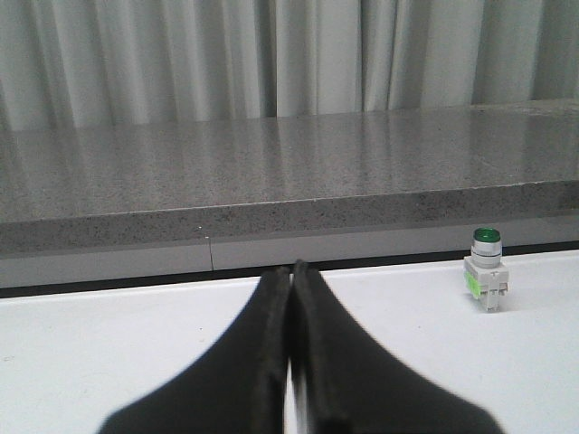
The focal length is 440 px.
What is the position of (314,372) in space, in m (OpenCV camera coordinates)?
(0.004, 0.029, 0.073)

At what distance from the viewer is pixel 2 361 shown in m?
0.419

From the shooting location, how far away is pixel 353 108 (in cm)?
111.8

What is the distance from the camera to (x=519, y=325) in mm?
430

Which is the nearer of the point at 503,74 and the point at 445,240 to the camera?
the point at 445,240

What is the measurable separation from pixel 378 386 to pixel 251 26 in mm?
1075

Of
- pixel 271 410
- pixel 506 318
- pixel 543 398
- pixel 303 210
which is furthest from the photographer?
pixel 303 210

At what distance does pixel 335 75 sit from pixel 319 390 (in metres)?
1.087

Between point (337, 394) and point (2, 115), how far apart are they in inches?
49.92

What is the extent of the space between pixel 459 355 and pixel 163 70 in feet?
3.155

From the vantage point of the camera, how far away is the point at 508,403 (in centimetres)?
34.1

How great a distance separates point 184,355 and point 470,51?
1.033 m

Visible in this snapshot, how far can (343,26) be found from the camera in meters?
1.053

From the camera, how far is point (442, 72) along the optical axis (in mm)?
1169

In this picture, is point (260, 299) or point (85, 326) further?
point (85, 326)

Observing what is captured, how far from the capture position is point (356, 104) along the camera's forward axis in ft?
3.667

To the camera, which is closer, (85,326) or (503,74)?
(85,326)

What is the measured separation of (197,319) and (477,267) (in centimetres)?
29.0

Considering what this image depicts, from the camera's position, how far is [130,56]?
3.448ft

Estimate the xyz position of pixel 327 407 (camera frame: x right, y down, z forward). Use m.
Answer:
(0.005, 0.029, 0.061)

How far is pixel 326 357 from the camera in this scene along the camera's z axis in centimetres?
7.5

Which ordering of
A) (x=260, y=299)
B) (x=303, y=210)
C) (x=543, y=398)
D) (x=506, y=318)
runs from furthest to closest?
(x=303, y=210)
(x=506, y=318)
(x=543, y=398)
(x=260, y=299)

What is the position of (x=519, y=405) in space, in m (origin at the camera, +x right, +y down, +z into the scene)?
(0.174, 0.158, 0.339)
